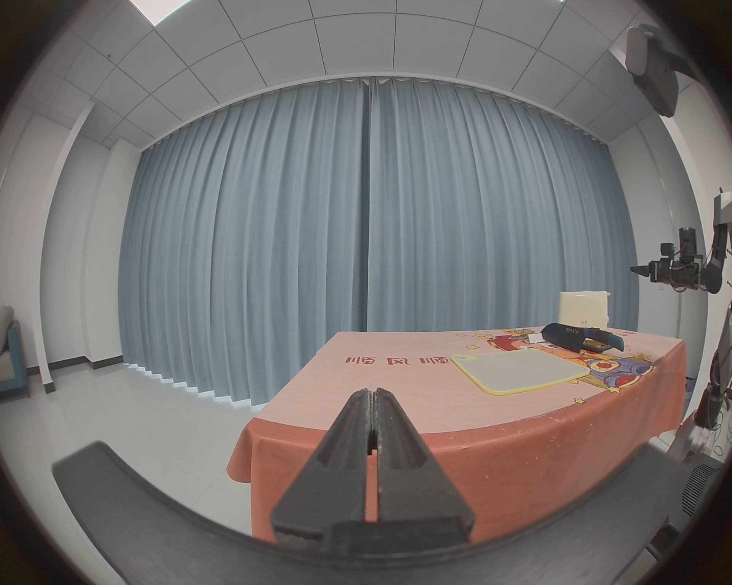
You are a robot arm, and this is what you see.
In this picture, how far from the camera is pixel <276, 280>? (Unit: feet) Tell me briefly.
The range from the camera to pixel <276, 280> is 4.3 feet.

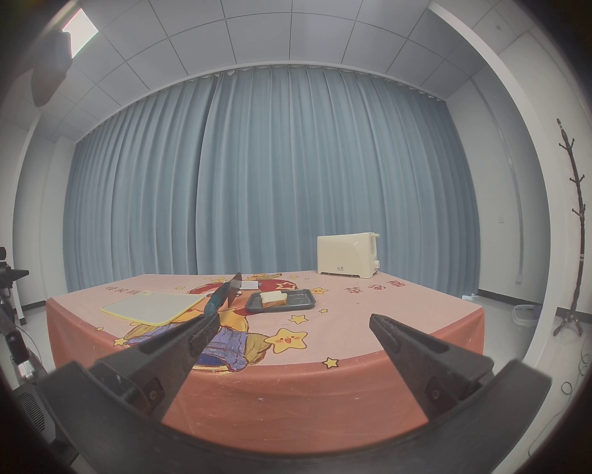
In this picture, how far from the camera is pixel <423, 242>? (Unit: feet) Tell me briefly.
The range from the camera to pixel <423, 242> is 4.3 feet.

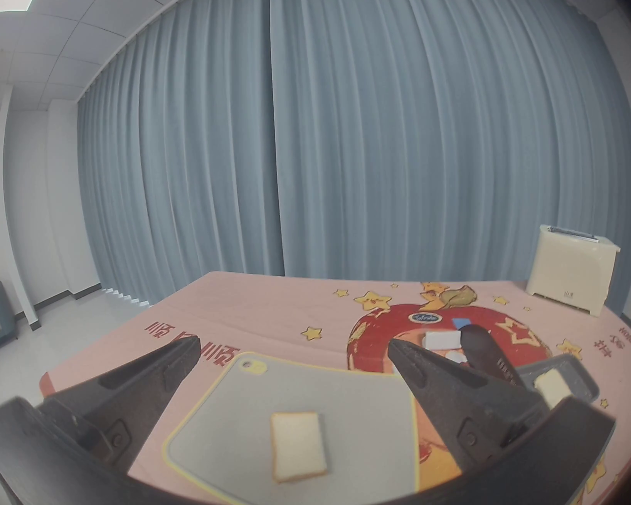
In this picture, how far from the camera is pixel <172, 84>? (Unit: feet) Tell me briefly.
The range from the camera to pixel <172, 84> is 3.1 feet.

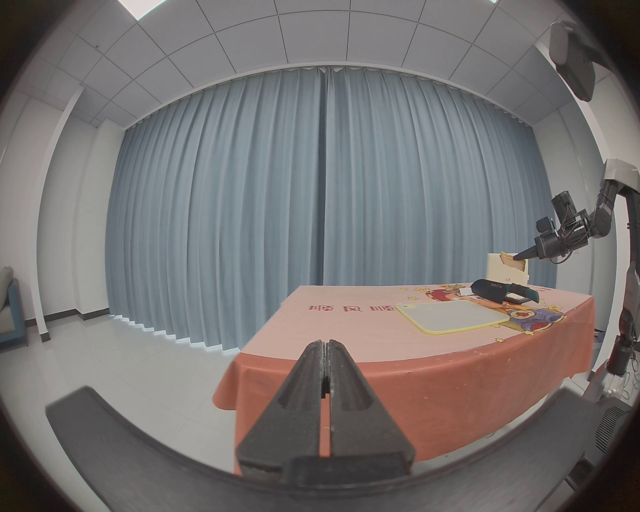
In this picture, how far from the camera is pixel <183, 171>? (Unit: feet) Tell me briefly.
The range from the camera to pixel <183, 171> is 4.4 feet.

